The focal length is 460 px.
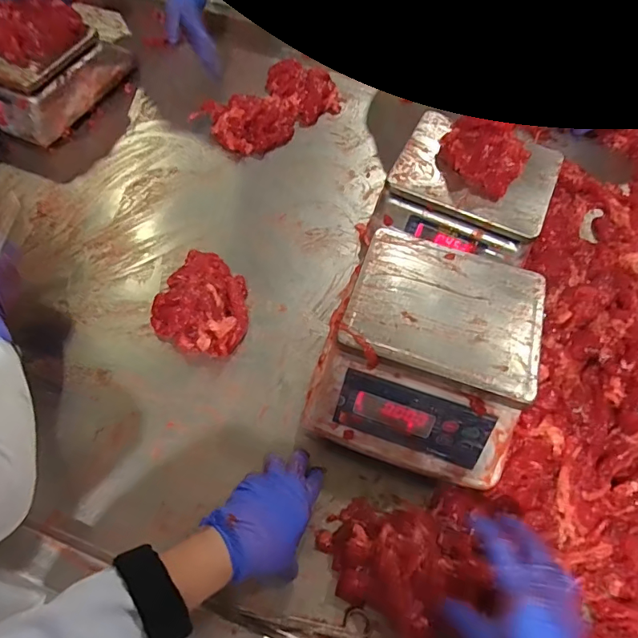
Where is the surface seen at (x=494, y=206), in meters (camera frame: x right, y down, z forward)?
(0.240, -0.154, 0.630)

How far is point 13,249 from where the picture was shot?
590 mm

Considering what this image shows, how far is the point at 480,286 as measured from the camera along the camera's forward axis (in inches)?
20.50

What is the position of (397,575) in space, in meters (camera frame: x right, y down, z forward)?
(0.078, 0.254, 0.456)

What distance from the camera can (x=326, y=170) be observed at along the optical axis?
0.816 metres

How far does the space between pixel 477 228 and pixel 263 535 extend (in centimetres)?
48.5

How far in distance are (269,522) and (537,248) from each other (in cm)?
56.2

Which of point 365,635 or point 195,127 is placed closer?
point 365,635

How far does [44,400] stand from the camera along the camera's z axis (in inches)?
22.70

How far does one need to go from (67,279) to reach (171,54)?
49.7cm

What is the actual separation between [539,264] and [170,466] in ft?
1.871

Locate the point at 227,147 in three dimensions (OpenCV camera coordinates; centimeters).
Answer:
(-16.4, -30.7, 82.3)

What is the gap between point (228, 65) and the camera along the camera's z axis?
3.161 feet

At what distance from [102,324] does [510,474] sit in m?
0.553

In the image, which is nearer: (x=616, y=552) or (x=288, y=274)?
(x=616, y=552)

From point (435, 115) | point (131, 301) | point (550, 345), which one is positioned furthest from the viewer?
point (435, 115)

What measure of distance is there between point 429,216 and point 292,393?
1.047 feet

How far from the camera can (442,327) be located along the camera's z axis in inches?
19.22

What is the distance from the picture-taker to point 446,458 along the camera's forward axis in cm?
50.9

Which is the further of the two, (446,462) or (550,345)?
(550,345)

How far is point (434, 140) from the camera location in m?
0.696

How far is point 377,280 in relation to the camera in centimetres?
51.2

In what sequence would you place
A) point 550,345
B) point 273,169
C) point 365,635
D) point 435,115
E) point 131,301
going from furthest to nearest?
1. point 273,169
2. point 435,115
3. point 131,301
4. point 550,345
5. point 365,635
